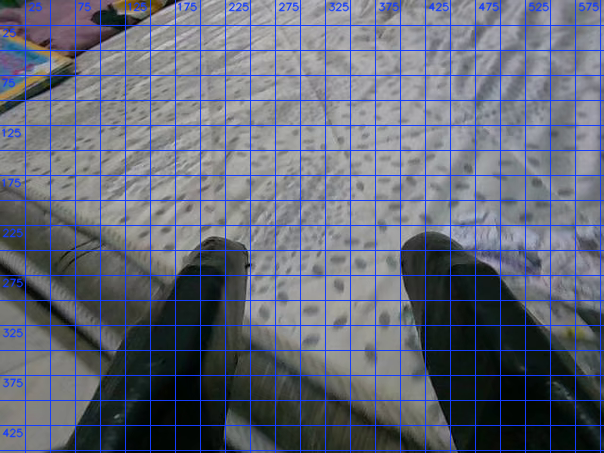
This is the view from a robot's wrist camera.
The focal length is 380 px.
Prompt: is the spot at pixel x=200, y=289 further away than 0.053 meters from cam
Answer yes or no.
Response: Yes.

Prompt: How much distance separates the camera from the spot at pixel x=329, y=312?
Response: 0.191 meters.

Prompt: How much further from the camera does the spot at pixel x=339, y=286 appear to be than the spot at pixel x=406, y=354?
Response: 0.031 meters.

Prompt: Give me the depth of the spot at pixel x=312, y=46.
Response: 0.435 meters.

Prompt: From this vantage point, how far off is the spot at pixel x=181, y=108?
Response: 0.388 meters.

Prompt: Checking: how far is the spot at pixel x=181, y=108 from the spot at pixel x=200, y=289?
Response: 0.358 meters.

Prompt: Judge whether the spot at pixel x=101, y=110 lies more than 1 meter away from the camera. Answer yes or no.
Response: No.

